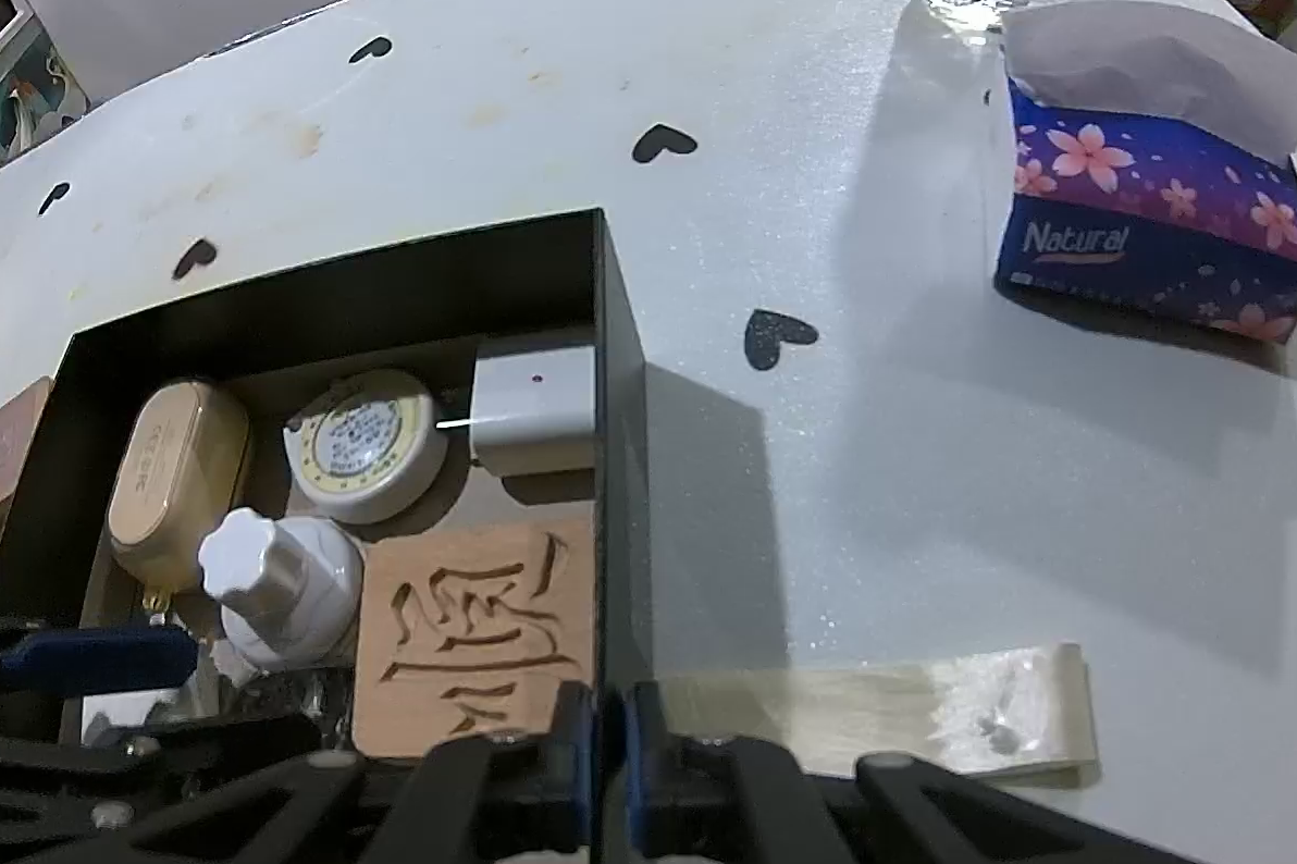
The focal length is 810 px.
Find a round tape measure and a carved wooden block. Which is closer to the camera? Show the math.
Round tape measure: at (365, 447), depth ~ 25.0 cm
Carved wooden block: at (473, 619), depth ~ 21.6 cm
Compare the depths: 21.6 < 25.0
Closer to the camera: carved wooden block
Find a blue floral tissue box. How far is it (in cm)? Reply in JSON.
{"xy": [1132, 211], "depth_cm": 19.9}
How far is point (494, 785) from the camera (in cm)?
8.7
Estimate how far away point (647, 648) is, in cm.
21.2
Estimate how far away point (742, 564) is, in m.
0.229
